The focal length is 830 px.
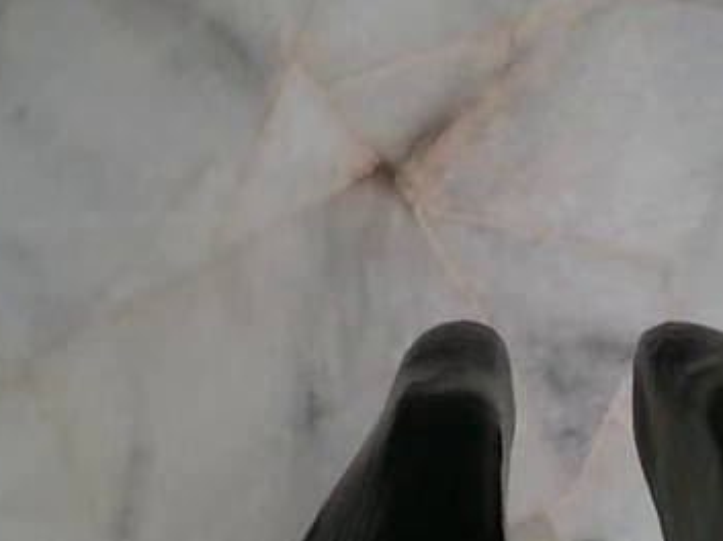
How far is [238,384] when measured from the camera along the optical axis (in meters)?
0.718

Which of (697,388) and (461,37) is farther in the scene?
(461,37)

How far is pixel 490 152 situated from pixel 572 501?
30.0 cm

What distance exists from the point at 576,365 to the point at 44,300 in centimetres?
48.5

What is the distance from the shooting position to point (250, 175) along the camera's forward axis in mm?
770

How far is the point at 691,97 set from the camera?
67.8 centimetres

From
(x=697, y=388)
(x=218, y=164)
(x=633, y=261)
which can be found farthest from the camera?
(x=218, y=164)

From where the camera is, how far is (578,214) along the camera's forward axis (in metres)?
0.679

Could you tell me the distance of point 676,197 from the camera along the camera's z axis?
2.169 feet

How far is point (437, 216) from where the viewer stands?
711mm

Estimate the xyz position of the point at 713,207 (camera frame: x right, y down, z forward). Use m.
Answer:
(0.287, -0.052, 0.651)

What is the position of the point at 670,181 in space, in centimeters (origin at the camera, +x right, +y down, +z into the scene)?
(25.5, -7.5, 66.6)

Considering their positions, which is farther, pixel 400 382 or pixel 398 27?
pixel 398 27

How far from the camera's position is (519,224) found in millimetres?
691

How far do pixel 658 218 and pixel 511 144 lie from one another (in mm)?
141

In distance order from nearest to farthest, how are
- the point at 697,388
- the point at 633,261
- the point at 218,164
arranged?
the point at 697,388 → the point at 633,261 → the point at 218,164

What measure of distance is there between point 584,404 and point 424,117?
0.287 m

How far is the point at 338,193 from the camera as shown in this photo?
0.741m

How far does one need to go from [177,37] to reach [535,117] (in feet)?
1.208

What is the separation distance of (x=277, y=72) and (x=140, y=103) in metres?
0.142

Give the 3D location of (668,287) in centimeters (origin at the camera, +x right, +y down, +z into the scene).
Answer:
(24.7, 1.3, 64.5)

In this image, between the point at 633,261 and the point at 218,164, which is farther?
the point at 218,164

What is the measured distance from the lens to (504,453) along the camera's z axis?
0.073 metres
